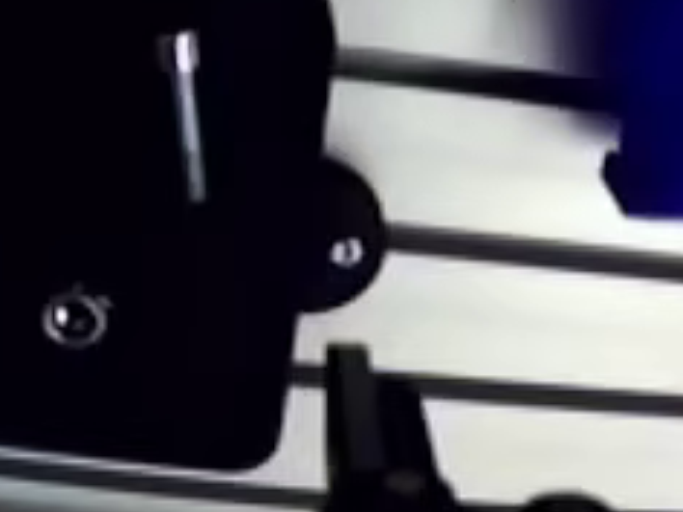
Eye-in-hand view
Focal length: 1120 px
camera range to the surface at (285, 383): 32.1 cm
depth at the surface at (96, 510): 36.3 cm
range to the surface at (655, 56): 26.5 cm
